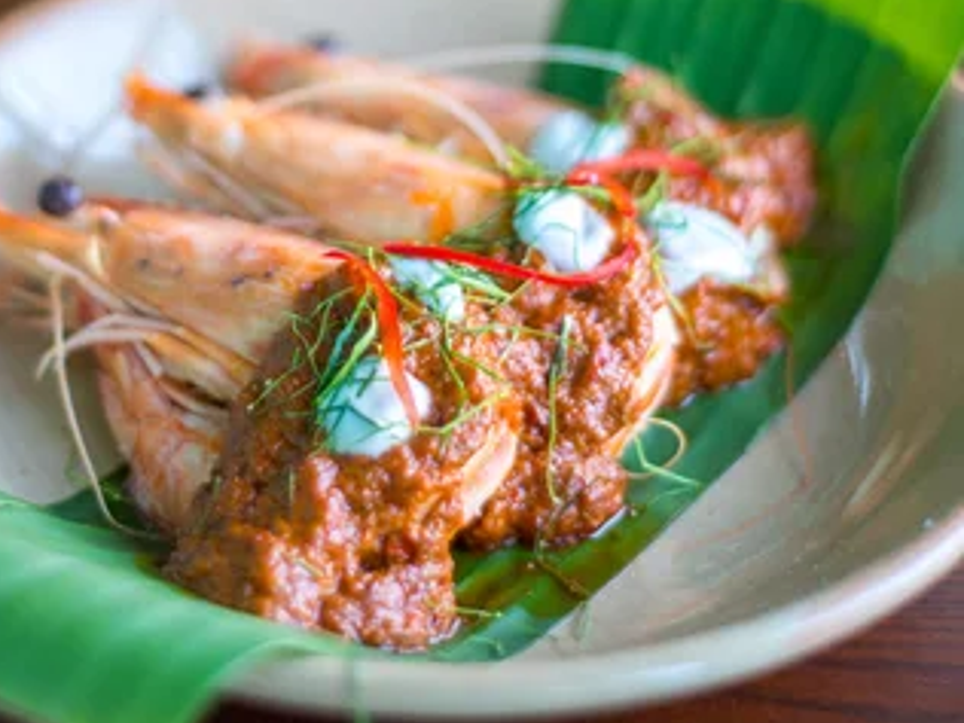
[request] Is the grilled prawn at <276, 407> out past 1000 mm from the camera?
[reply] no
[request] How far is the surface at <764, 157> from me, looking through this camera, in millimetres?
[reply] 780 mm
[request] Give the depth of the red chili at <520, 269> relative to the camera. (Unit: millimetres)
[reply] 707 mm
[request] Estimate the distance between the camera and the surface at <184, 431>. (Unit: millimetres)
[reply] 710 mm
